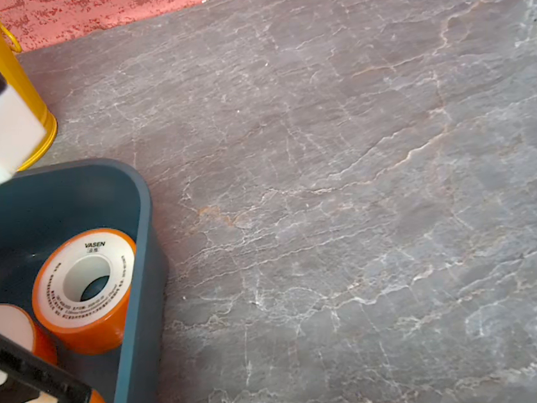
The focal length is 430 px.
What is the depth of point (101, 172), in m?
0.263
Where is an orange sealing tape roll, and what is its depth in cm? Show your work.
Location: (86, 318)
Edges: (72, 349), (91, 230)
Span in the image = √((91 − 72)² + (349 − 230)²) = 121 px
Physical span ≈ 7.2 cm
Depth = focal length × physical span ÷ span in the image = 430 × 7.2 ÷ 121 = 25.6 cm
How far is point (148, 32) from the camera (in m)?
0.481
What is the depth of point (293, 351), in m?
0.238
